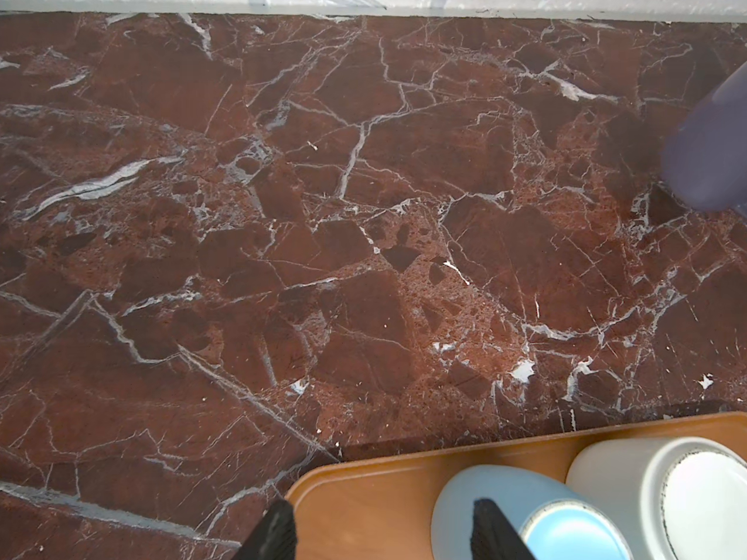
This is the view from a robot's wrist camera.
If this photo were placed immediately to the left of another photo, would the purple mug at pixel x=736, y=137 be closer to the join than to this photo's outer edge?
Yes

From the camera's point of view, which way should the gripper move to get away from the purple mug at pixel x=736, y=137, right or left?
Left

